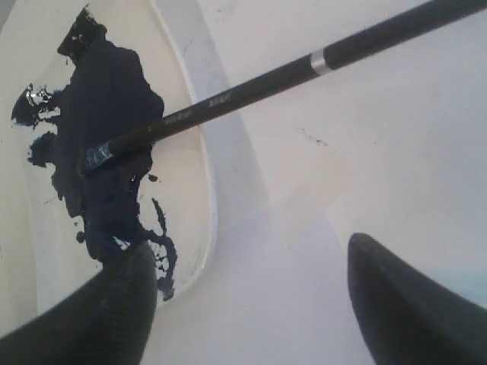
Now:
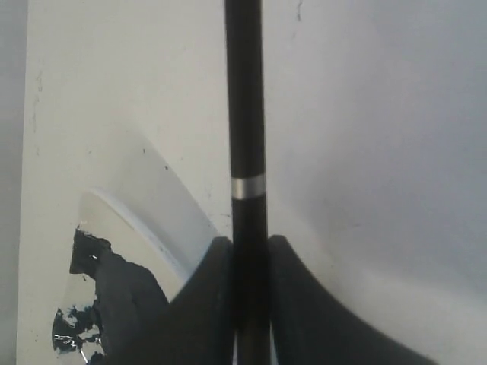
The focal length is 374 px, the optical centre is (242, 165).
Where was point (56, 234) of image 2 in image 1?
[46, 38]
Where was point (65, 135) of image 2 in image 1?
out of view
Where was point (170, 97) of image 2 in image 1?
out of view
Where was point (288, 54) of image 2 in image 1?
out of view
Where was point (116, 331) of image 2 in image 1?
[84, 111]
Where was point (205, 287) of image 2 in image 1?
on the gripper
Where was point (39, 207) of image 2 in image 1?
[35, 14]
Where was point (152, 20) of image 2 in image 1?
out of view
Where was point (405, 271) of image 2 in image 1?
[326, 34]
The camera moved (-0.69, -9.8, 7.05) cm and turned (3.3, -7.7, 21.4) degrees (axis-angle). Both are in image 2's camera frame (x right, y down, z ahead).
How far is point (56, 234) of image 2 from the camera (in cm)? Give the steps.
Same point in image 1: (46, 38)
Lens distortion: small
With the camera's turn undone = (46, 38) rotated by (-3.3, 7.7, -21.4) degrees = (81, 133)
Shift in y = 133 − 234 = -101 px
Pixels from centre = 133 − 165 = -32 px
Depth = (focal length × move down − pixels from centre × move ahead) / shift = (374 × (-9.8) − (-32) × 7.05) / (-101) = (-3665.2 − (-225.6)) / (-101) = -3439.6 / (-101) = 34.1 cm
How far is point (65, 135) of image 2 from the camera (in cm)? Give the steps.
Same point in image 1: out of view, so can't triangulate
Depth by eye ≈ 28.4 cm
